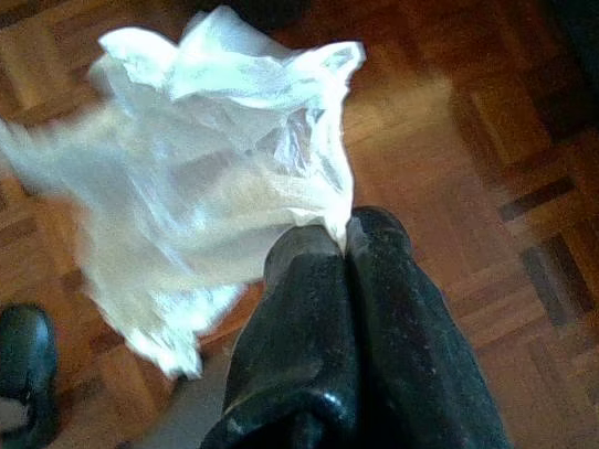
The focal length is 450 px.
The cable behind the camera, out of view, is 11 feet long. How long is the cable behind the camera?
11 feet
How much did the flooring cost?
Can't tell from the photo.
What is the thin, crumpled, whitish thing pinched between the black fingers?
It is a plastic bag.
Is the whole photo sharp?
No, parts of it are blurred, especially on the left side.
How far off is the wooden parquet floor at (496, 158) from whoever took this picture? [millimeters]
726 mm
